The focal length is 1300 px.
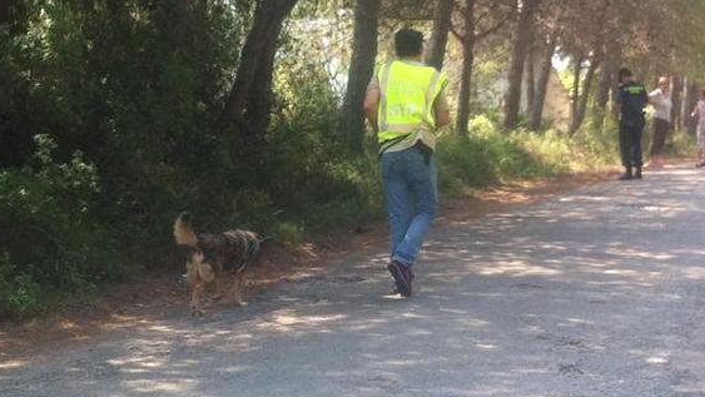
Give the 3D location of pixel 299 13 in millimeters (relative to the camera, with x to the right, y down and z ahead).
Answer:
(-718, -2532, 17689)

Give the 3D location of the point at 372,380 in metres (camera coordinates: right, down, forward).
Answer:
(0.11, 1.00, 7.17)

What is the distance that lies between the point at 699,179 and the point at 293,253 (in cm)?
1066

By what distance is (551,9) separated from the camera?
2639 cm

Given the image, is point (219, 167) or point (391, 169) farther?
point (219, 167)

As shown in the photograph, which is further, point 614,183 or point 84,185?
point 614,183

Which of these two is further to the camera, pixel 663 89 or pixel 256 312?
pixel 663 89

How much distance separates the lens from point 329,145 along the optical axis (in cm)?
1614

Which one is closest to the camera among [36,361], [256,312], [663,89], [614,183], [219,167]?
[36,361]

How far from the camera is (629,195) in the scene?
734 inches

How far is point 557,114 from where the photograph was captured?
170ft

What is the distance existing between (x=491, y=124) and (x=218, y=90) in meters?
16.6

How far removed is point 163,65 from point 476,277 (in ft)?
11.4

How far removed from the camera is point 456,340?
27.0 ft

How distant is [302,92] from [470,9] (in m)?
8.49

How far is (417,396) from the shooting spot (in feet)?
22.4

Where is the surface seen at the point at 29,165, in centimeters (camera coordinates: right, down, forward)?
(-268, -27, 1070)

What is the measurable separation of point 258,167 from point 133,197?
8.98ft

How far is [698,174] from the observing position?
75.8 ft

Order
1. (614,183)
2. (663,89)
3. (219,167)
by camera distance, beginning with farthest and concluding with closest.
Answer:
(663,89)
(614,183)
(219,167)

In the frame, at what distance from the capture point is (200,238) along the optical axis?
9.60 metres

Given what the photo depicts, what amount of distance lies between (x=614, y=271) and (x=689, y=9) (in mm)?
18183

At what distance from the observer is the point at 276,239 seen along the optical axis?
1316 cm
